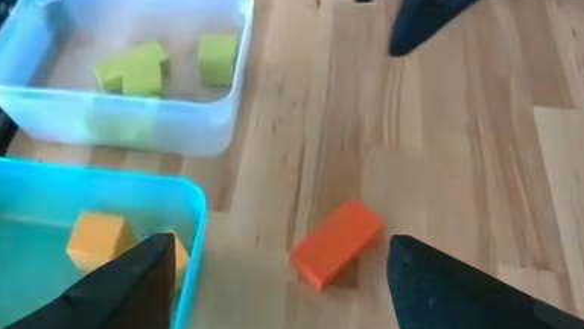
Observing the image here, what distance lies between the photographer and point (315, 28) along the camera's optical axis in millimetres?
465

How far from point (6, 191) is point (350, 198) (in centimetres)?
23.7

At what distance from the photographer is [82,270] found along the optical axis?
1.008ft

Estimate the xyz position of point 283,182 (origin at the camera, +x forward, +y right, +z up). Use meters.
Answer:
(0.364, -0.007, -0.013)

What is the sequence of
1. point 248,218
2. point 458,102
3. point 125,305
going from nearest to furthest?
1. point 125,305
2. point 248,218
3. point 458,102

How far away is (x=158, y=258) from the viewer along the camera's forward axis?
0.09m

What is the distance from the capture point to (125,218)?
30.9 cm

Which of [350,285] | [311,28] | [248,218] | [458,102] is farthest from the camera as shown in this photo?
[311,28]

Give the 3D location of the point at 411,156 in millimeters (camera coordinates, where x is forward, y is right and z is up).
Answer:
(381, 88, 6)

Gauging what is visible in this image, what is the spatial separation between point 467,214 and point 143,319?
0.31m

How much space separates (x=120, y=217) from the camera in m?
0.31

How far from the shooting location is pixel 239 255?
328 mm

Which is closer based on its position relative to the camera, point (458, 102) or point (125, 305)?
point (125, 305)

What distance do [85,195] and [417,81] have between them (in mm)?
282

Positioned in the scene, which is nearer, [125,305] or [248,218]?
[125,305]

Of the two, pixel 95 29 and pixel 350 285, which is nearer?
pixel 350 285

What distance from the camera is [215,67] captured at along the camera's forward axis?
39.8 cm

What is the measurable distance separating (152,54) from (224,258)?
18.8 cm

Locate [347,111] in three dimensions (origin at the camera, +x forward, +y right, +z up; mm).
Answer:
(405, 44, 42)

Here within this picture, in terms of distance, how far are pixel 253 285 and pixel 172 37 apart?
24.2cm

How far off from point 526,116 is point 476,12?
0.423ft

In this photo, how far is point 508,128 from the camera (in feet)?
1.31

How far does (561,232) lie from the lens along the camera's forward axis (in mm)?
348
